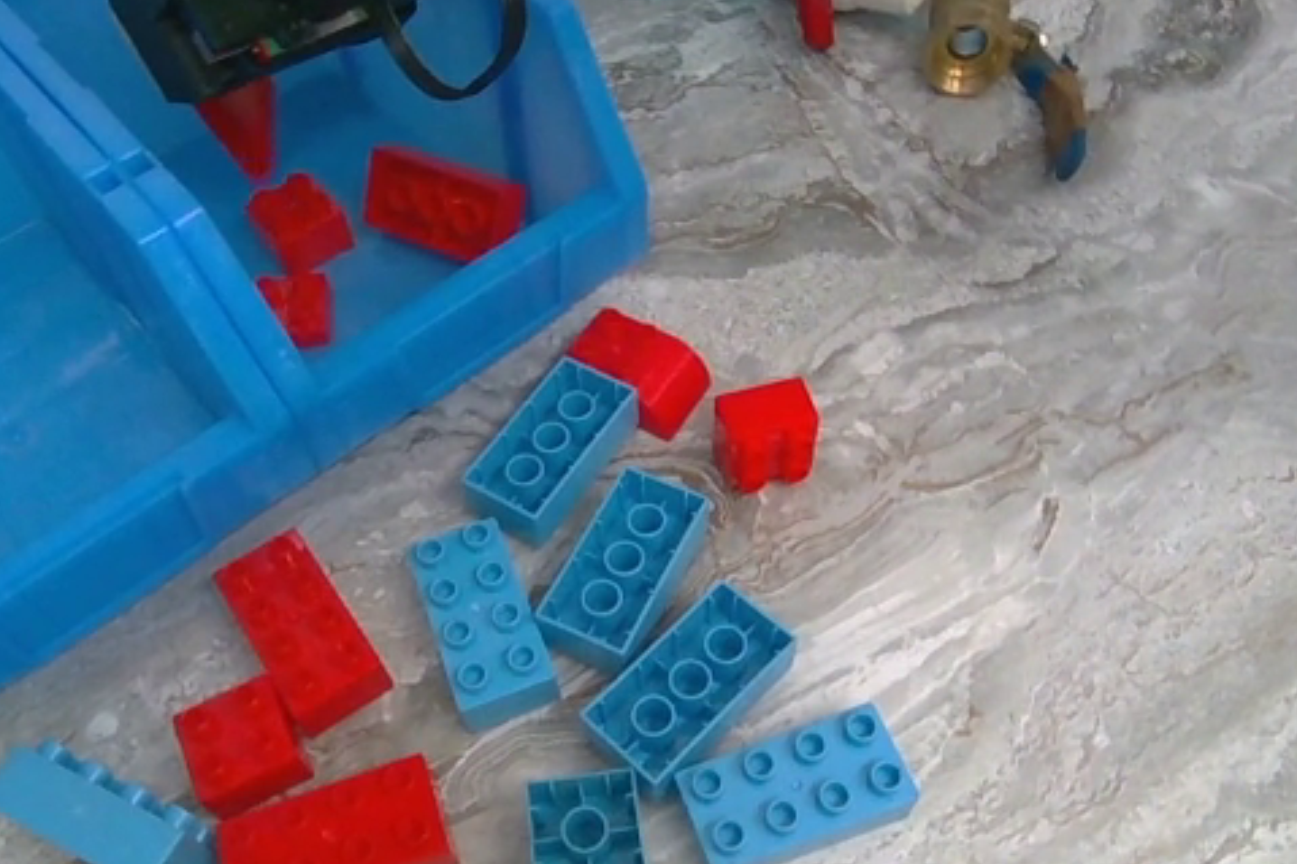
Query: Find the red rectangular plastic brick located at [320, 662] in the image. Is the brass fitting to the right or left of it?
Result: right
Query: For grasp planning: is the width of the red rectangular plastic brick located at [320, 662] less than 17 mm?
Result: Nope
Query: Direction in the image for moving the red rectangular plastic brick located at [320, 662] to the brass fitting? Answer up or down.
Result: up
